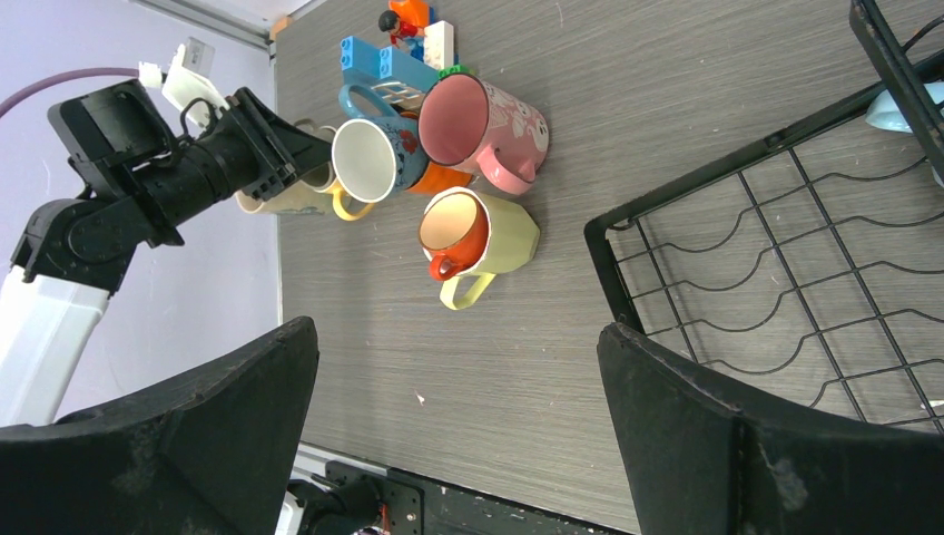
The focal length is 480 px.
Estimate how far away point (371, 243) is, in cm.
68.7
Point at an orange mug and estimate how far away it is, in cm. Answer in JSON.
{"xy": [453, 223], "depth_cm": 44.1}
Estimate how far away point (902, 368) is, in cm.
32.5
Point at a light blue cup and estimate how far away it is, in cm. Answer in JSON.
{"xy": [883, 116], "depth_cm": 30.4}
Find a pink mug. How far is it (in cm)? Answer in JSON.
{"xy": [483, 130], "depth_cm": 42.1}
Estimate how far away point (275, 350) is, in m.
0.116
